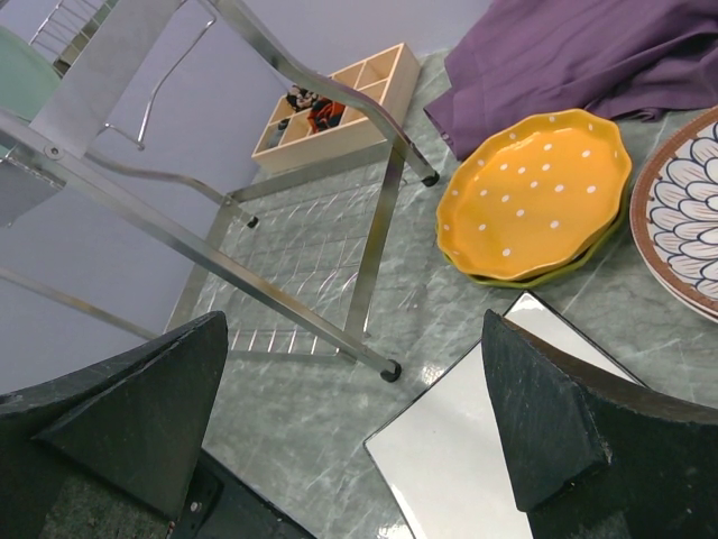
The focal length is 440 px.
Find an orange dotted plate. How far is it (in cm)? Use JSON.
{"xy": [536, 193], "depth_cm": 43.8}
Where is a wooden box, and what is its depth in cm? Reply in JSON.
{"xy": [393, 70], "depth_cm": 67.5}
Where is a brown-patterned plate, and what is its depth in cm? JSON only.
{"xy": [674, 202], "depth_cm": 35.1}
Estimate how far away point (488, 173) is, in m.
0.496
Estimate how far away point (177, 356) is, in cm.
11.1
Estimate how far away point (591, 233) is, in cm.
36.1
